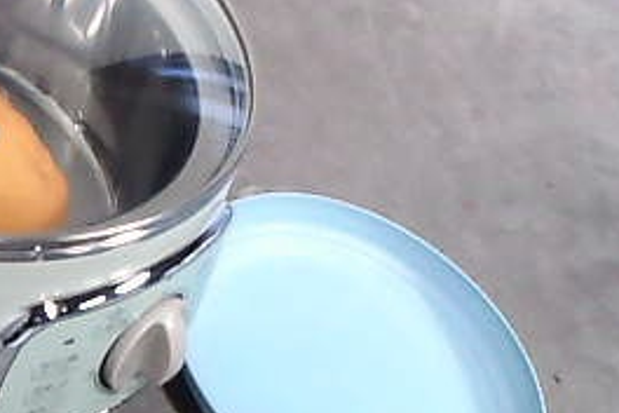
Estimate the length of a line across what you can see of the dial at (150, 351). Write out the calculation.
Physical size ≈ 3.4 cm
Opposite edges: (112, 390), (183, 319)
Apparent size = √((183 − 112)² + (390 − 319)²) = 100 px
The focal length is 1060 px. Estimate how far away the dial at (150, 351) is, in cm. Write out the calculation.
Depth = focal length × physical size ÷ apparent size = 1060 × 3.4 ÷ 100 = 36.0 cm
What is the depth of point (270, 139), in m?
0.625
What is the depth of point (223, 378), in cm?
47.5
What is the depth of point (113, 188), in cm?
45.4
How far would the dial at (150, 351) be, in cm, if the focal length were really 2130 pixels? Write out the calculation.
Depth = focal length × physical size ÷ apparent size = 2130 × 3.4 ÷ 100 = 72.4 cm
